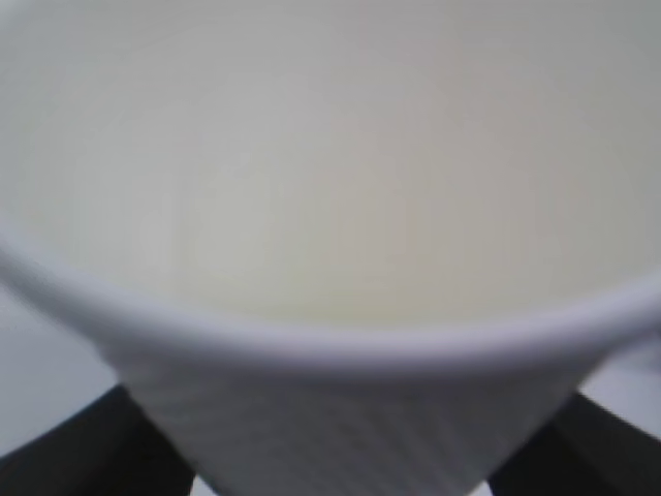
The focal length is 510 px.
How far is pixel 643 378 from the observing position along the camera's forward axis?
33.8 cm

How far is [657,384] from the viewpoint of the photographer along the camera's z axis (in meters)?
0.335

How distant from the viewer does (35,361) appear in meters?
0.377

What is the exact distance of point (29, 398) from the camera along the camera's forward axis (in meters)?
0.353
